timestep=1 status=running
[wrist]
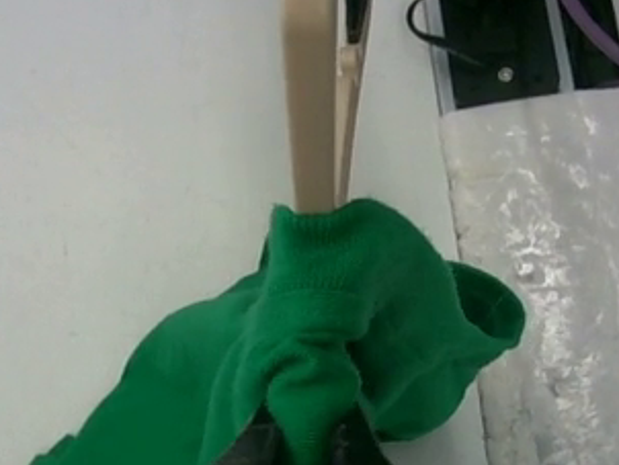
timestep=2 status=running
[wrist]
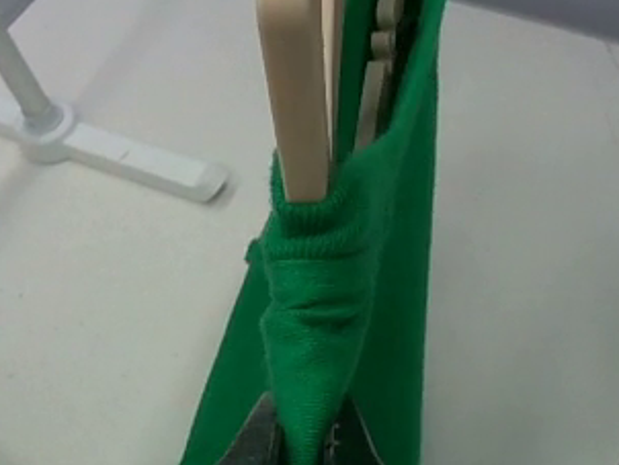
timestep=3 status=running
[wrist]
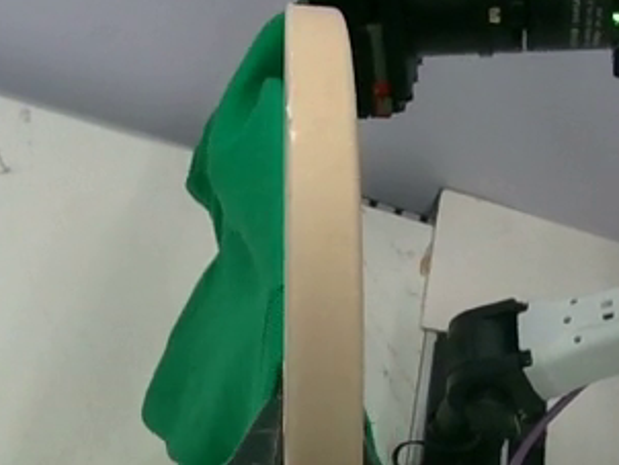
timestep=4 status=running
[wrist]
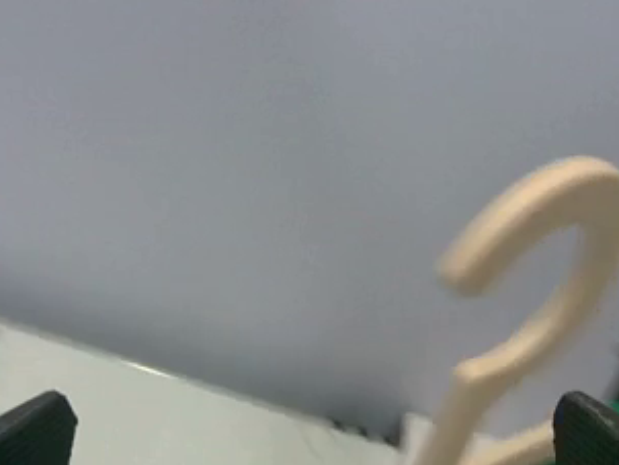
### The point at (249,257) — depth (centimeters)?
82.9

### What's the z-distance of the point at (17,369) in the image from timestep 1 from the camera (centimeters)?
55.7

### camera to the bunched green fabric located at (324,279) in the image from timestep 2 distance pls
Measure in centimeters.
13.2

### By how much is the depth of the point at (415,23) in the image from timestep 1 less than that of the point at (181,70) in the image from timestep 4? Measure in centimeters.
15.9

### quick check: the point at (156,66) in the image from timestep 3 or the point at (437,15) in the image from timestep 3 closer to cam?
point at (437,15) in the image from timestep 3

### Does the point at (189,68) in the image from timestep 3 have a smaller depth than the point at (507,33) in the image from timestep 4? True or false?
false

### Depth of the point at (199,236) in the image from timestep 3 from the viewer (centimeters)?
79.9

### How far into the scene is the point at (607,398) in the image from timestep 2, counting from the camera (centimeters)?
56.1

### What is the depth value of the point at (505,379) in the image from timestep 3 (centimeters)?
57.4

